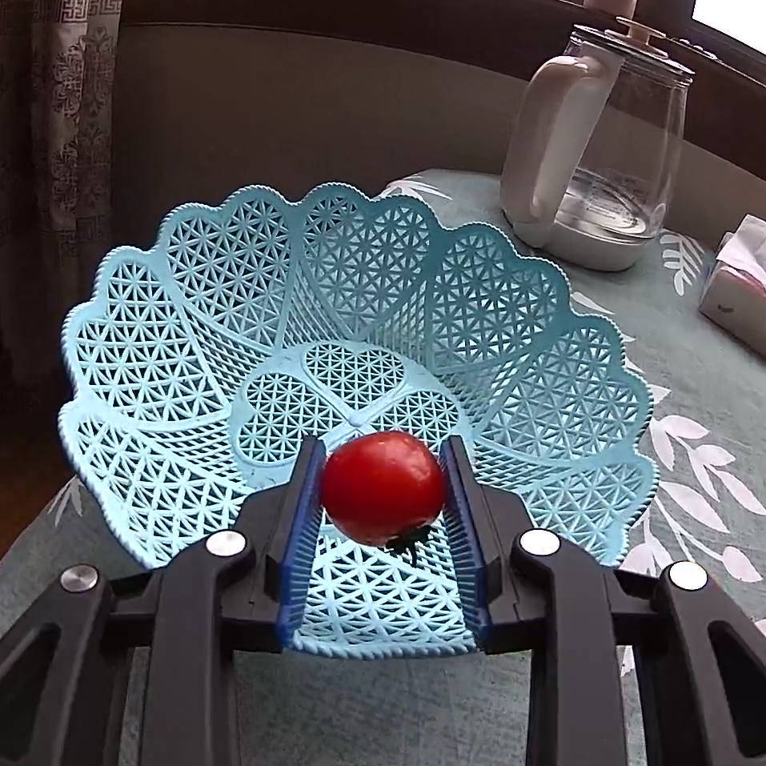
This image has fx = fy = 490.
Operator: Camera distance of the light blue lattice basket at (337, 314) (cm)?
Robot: 24.5 cm
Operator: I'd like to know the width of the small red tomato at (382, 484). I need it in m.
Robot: 0.027 m
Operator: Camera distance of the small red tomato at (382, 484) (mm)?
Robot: 99 mm
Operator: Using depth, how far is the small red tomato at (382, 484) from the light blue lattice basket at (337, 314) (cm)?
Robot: 15.3 cm
